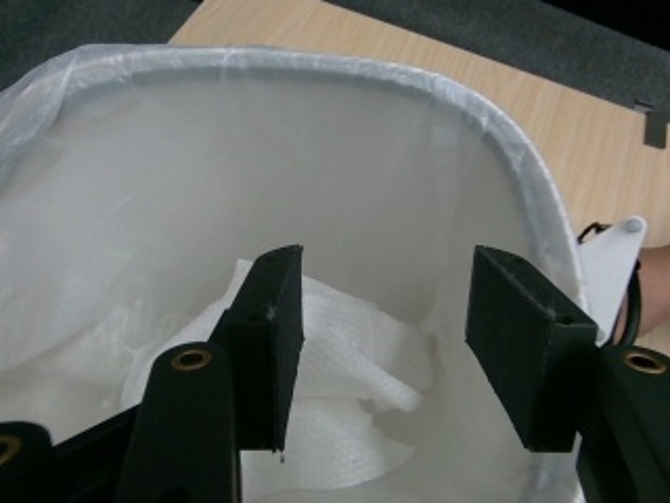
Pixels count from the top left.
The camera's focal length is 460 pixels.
Operator: How far from the camera would you say the thin translucent liner bag at pixel (30,242) is?
Robot: 0.169m
Operator: What depth does the camera see the point at (63,147) at?
Robot: 0.174m
Operator: Tell me the distance between the camera and the point at (273,422).
Robot: 0.077m
Operator: Camera distance of the point at (553,248)?
Robot: 0.143m
Operator: Estimate the camera's range to the point at (193,63).
Robot: 0.170m
Operator: How far away does the point at (49,319) sit from the point where this was shot?
Robot: 0.172m
Operator: The point at (553,248) is how far from the thin translucent liner bag at pixel (30,242)?
Robot: 0.183m
